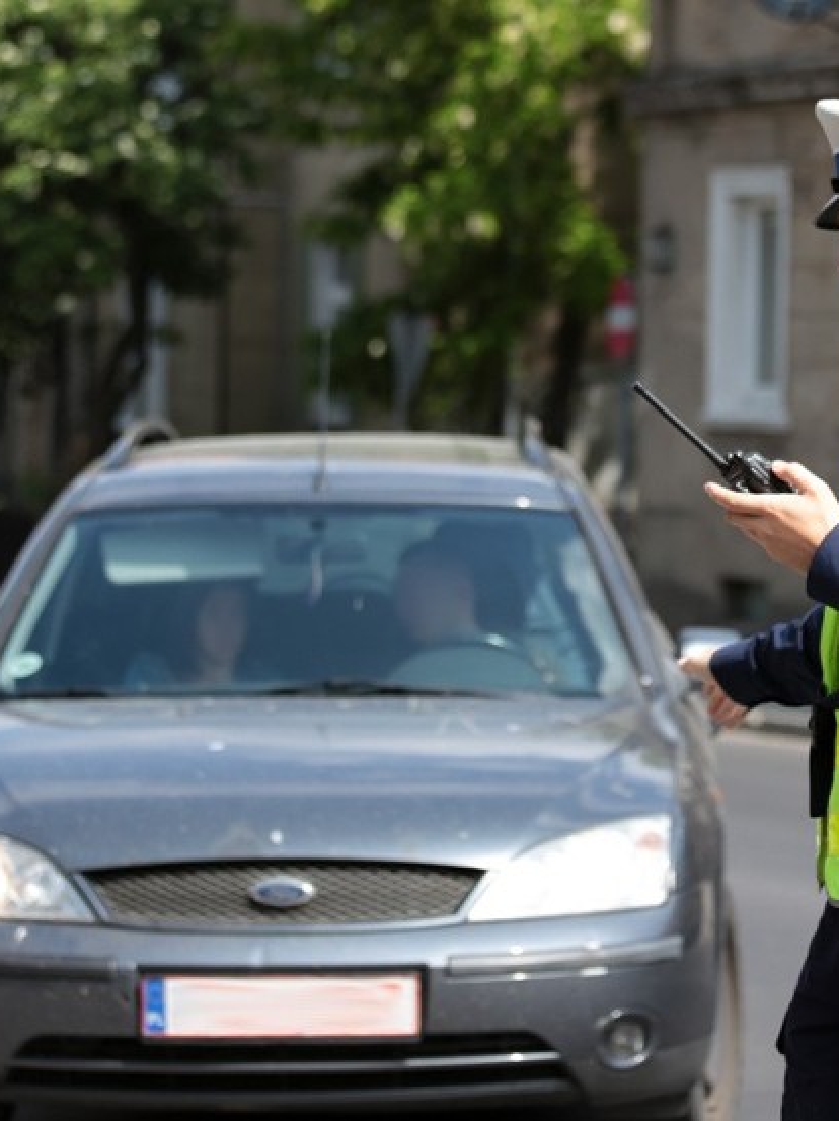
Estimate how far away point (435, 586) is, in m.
7.984
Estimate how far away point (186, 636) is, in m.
7.883
